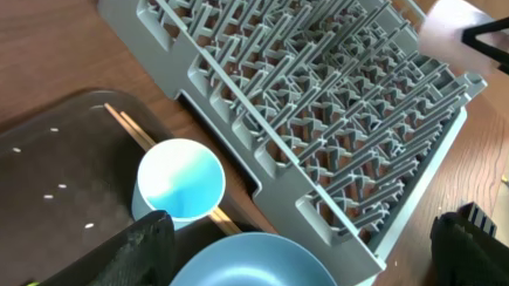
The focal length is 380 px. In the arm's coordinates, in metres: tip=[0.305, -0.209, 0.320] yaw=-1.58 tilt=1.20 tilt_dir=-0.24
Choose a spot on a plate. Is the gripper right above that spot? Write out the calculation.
Plate: at (255, 269)
Where the gripper would land: below the image
Error right in the image ≈ 0.122 m
Error up in the image ≈ 0.079 m
Image right, in the arm's axes = (cos(yaw), sin(yaw)) = (cos(-1.58), sin(-1.58)) = (-0.009, -1.000)
Image up, in the arm's axes = (-sin(yaw), cos(yaw)) = (1.000, -0.009)
Move = error right × image right + error up × image up = 0.122 × (-0.009, -1.000) + 0.079 × (1.000, -0.009) = (0.078, -0.123) m
New position = tip + move = (0.305, -0.209) + (0.078, -0.123) = (0.383, -0.332) m
Distance to move = √(0.078² + (-0.123)²) = 0.146 m
Lined up (within 0.02 m)? 0.146 ≥ 0.02, so no
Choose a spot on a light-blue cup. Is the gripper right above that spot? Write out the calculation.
Light-blue cup: at (180, 183)
Where the gripper would land: below the image
Error right in the image ≈ 0.024 m
Error up in the image ≈ 0.144 m
Image right, in the arm's axes = (cos(yaw), sin(yaw)) = (cos(-1.58), sin(-1.58)) = (-0.009, -1.000)
Image up, in the arm's axes = (-sin(yaw), cos(yaw)) = (1.000, -0.009)
Move = error right × image right + error up × image up = 0.024 × (-0.009, -1.000) + 0.144 × (1.000, -0.009) = (0.144, -0.025) m
New position = tip + move = (0.305, -0.209) + (0.144, -0.025) = (0.449, -0.234) m
Distance to move = √(0.144² + (-0.025)²) = 0.146 m
Lined up (within 0.02 m)? 0.146 ≥ 0.02, so no
